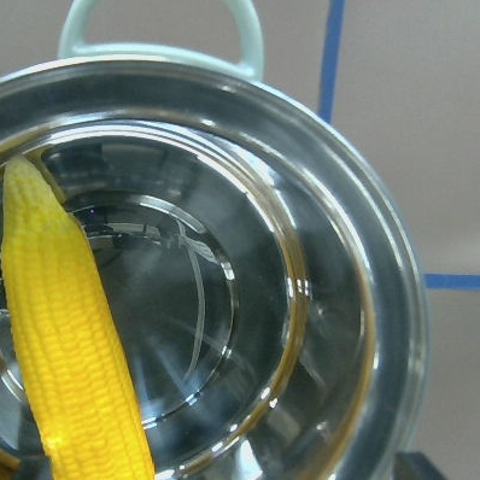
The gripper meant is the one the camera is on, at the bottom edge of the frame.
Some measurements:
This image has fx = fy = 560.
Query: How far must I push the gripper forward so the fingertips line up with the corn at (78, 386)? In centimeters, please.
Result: 8 centimeters
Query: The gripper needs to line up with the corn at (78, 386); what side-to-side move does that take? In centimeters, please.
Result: 5 centimeters left
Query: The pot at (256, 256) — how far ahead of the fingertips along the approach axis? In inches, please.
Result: 5 inches
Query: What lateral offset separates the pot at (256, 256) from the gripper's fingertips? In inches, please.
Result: 1 inch right
